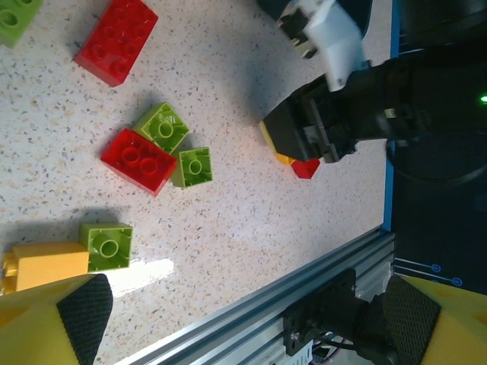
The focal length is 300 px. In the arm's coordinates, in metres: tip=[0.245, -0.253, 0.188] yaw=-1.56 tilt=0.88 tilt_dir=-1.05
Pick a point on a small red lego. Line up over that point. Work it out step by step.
Small red lego: at (112, 49)
Going straight down, the gripper lands at: (75, 214)
Offset right in the image: about 0.023 m
Offset up in the image: about 0.118 m
Image right, in the arm's axes = (cos(yaw), sin(yaw)) = (cos(-1.56), sin(-1.56)) = (0.011, -1.000)
Image up, in the arm's axes = (-sin(yaw), cos(yaw)) = (1.000, 0.011)
Move = offset right * image right + offset up * image up = 0.023 * (0.011, -1.000) + 0.118 * (1.000, 0.011) = (0.118, -0.022) m
Goal = tip + move = (0.245, -0.253) + (0.118, -0.022) = (0.363, -0.275) m
Distance to move = sqrt(0.118^2 + (-0.022)^2) = 0.120 m
Already lined up (within 0.02 m)? 0.120 >= 0.02, so no
